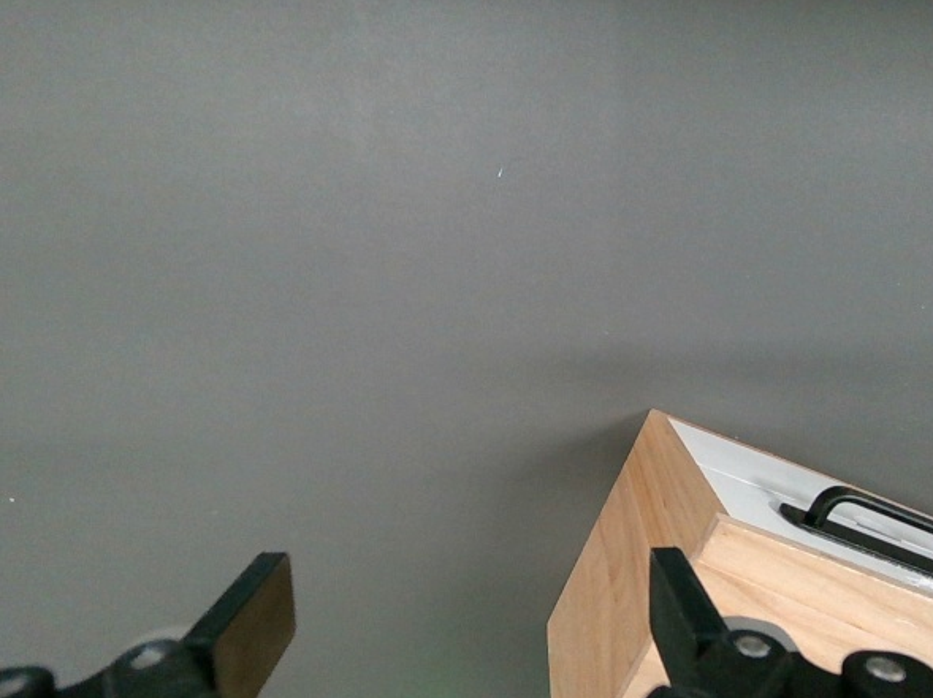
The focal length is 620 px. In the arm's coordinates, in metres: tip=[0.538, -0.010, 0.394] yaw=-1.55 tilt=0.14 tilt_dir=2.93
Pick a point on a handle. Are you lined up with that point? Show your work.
Handle: pixel (814, 521)
Where the gripper would land: (514, 329)
Error right in the image: about 0.211 m
Error up in the image: about -0.109 m
Image right, in the arm's axes = (cos(yaw), sin(yaw)) = (cos(-1.55), sin(-1.55)) = (0.021, -1.000)
Image up, in the arm's axes = (-sin(yaw), cos(yaw)) = (1.000, 0.021)
Move = error right * image right + error up * image up = 0.211 * (0.021, -1.000) + (-0.109) * (1.000, 0.021) = (-0.105, -0.213) m
Goal = tip + move = (0.538, -0.010) + (-0.105, -0.213) = (0.433, -0.223) m
Length of the move = sqrt((-0.105)^2 + (-0.213)^2) = 0.237 m
Lined up (within 0.02 m)? 0.237 >= 0.02, so no
